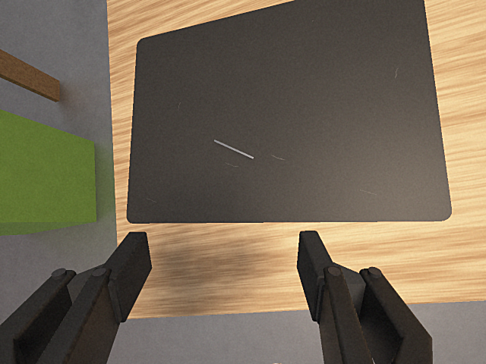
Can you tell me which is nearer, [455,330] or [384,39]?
[384,39]

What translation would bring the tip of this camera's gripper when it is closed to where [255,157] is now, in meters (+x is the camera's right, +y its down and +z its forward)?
(0.024, -0.063, 0.169)

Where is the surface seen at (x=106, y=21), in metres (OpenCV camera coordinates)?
(-0.926, -1.092, 1.732)

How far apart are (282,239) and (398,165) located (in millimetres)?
139

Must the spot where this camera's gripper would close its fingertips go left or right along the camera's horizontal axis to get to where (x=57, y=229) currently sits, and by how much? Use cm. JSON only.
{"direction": "left", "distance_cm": 115.1}

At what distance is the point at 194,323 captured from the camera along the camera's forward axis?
4.111ft

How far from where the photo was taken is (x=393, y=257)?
244mm

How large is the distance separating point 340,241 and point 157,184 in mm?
230

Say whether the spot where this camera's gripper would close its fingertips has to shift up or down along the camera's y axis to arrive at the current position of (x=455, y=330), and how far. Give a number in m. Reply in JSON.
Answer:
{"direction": "down", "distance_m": 0.524}

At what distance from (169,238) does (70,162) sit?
1.416 meters

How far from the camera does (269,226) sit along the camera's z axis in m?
0.282

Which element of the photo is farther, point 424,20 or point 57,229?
point 57,229

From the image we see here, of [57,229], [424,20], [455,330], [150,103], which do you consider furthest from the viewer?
[57,229]

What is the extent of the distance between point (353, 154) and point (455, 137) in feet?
0.301

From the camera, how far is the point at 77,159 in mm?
1462

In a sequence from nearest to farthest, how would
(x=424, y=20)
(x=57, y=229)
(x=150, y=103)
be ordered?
1. (x=424, y=20)
2. (x=150, y=103)
3. (x=57, y=229)

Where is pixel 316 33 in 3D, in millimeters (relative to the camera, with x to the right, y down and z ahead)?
(87, -174, 298)

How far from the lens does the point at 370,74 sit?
274 millimetres

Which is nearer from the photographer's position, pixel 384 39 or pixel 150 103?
pixel 384 39

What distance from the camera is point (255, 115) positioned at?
1.003 feet

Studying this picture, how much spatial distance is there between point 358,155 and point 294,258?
0.127 m

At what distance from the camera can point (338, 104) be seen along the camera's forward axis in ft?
0.917

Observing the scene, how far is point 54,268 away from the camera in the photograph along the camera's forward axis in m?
1.555

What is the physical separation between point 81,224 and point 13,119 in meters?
0.665

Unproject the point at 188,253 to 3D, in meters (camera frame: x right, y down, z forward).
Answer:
(-0.065, 0.086, 0.305)

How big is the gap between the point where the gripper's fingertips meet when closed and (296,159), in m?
0.180

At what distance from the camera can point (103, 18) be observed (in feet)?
5.728
